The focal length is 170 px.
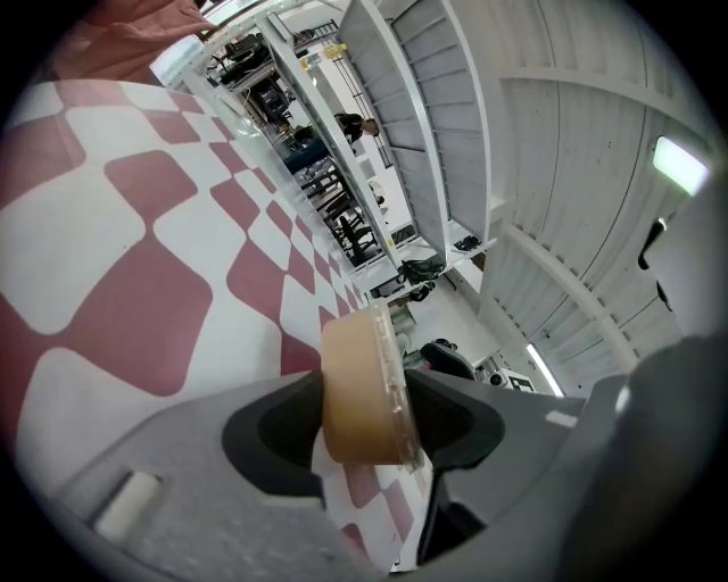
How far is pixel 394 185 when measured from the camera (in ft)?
16.062

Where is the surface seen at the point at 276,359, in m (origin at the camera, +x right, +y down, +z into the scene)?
(-0.076, 0.063, 0.135)

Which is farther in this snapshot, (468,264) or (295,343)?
(468,264)

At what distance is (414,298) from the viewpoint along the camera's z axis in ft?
14.482

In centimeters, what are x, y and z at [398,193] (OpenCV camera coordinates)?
(104.1, -279.4, 460.1)

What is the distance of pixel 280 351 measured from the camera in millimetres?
144

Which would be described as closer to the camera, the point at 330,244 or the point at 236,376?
the point at 236,376

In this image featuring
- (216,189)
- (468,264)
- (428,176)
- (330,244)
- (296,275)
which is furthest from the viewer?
(468,264)

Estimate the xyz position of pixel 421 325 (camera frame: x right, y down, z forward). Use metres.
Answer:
(1.746, 1.115, 4.926)

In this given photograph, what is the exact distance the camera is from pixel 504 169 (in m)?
1.434

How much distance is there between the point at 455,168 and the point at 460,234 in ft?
2.908

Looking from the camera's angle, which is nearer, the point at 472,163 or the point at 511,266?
the point at 472,163

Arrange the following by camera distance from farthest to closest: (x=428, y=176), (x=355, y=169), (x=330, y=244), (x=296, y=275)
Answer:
1. (x=330, y=244)
2. (x=428, y=176)
3. (x=355, y=169)
4. (x=296, y=275)

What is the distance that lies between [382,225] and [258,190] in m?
0.886

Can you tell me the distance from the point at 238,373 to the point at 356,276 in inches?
77.17

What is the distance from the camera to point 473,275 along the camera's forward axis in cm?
420.6

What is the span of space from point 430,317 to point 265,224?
5.266 meters

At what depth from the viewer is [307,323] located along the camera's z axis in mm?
213

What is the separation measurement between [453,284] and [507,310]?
203.0cm

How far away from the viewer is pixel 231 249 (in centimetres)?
14.3

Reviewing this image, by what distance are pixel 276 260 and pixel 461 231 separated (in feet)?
7.360

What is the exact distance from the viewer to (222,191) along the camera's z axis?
0.516 feet

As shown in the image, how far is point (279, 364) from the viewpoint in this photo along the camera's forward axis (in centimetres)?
13.5
